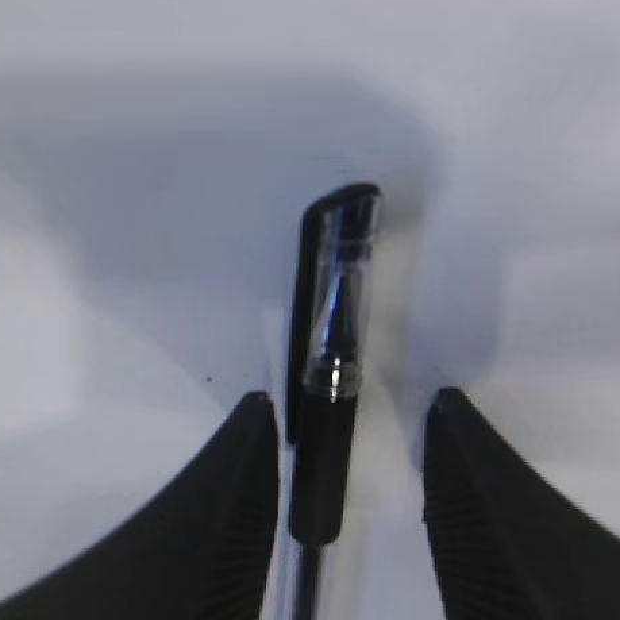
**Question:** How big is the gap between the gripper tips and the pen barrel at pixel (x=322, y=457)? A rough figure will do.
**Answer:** 1cm.

